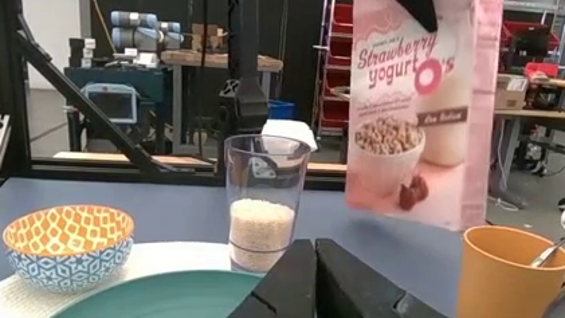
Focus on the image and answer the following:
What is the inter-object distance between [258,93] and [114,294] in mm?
452

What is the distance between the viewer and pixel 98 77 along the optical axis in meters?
2.618

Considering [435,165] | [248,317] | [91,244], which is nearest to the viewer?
[248,317]

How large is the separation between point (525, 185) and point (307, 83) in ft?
7.484

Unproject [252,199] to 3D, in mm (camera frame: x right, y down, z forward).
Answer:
(-29, 39, 415)

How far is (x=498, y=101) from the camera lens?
10.310 feet

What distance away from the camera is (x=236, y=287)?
1.273ft

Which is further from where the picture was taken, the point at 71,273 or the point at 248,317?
the point at 71,273

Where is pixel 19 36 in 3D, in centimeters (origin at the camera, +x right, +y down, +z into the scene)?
(-40.1, -18.6, 65.0)

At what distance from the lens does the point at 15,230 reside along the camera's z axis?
411mm

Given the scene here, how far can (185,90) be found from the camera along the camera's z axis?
2.931 m

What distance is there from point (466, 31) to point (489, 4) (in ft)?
0.111

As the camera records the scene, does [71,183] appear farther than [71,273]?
Yes

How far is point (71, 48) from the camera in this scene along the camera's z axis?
269.7cm

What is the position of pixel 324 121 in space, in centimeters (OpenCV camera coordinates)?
(39.0, -35.1, 413.7)

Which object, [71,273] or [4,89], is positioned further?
[4,89]

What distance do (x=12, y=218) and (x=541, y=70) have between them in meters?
4.165

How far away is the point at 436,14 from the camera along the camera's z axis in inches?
20.11

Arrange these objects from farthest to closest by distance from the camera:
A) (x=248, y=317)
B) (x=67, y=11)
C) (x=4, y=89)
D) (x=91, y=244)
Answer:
(x=67, y=11) > (x=4, y=89) > (x=91, y=244) > (x=248, y=317)

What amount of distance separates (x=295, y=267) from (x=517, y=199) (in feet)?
12.910

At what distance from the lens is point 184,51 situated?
2.928m

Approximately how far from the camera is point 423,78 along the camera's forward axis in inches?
21.01

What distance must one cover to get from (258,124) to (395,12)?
28.2 cm
